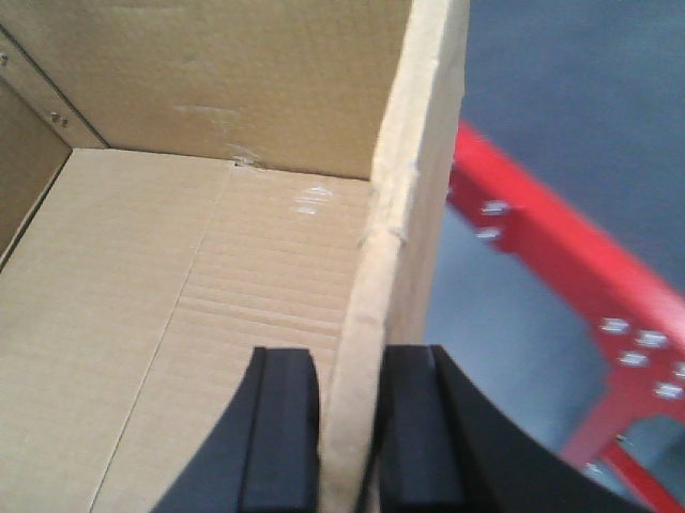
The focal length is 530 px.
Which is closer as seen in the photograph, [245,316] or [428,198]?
[428,198]

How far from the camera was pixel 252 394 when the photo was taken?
8.9 cm

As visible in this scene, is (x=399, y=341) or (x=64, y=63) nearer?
(x=399, y=341)

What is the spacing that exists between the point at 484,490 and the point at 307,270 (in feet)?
0.857

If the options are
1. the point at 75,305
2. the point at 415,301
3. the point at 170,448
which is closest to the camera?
the point at 415,301

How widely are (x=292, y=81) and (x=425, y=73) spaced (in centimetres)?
17.8

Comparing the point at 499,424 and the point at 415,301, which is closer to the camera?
the point at 499,424

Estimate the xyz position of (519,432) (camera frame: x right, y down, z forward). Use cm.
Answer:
(2.6, 2.8, 7.7)

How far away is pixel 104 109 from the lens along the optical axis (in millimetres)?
355

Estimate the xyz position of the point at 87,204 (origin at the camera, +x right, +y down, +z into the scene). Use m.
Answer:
(-0.182, -0.025, 0.380)

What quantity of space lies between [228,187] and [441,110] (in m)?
0.253

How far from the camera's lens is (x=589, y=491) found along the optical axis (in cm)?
6.3

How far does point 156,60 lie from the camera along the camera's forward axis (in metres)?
0.295

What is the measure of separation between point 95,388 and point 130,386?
23 mm

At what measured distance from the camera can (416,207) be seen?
11.2cm

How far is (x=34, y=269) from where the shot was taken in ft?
1.186

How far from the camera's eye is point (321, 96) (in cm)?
28.5

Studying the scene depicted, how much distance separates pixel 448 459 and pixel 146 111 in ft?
1.062

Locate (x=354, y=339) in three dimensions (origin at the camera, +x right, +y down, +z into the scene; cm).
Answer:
(0.2, 1.8, 9.4)

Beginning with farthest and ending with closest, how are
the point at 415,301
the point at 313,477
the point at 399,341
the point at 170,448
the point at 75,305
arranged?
1. the point at 75,305
2. the point at 170,448
3. the point at 415,301
4. the point at 399,341
5. the point at 313,477

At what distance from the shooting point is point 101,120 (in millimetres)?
368

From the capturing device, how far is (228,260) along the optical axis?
0.329 m

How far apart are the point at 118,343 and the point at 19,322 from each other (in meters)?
0.079
